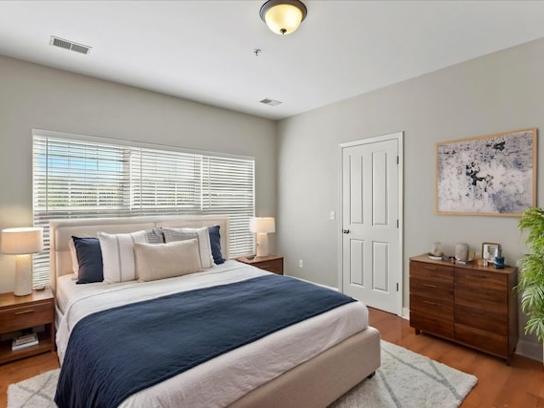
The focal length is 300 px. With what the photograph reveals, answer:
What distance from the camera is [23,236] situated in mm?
2690

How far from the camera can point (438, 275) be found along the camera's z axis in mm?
2829

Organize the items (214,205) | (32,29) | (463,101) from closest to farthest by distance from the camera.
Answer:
1. (32,29)
2. (463,101)
3. (214,205)

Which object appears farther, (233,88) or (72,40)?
(233,88)

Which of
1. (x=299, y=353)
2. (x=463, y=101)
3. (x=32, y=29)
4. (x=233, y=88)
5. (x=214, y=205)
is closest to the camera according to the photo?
(x=299, y=353)

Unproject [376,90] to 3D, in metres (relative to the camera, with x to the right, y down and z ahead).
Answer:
(1.29, -1.40, 3.70)

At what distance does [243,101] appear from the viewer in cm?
413

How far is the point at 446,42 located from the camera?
258 cm

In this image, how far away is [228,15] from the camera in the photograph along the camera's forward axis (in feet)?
7.40

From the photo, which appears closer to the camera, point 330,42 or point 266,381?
point 266,381

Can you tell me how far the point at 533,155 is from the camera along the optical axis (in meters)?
2.54

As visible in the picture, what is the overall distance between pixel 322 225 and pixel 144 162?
2.51 metres

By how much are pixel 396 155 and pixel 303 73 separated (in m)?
1.43

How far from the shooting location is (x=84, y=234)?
3.11 m

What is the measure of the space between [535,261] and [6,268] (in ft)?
15.0

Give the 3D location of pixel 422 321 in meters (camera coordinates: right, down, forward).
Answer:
(1.49, 1.16, 2.96)

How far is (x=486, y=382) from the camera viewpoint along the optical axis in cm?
222

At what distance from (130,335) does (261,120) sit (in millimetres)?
3871

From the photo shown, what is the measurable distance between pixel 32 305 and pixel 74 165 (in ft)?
4.67

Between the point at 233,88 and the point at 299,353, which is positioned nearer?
the point at 299,353

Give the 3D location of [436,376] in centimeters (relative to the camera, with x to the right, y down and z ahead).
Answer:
(126, 133, 229)

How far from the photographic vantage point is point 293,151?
188 inches

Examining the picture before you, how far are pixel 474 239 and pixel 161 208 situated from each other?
3.53 m
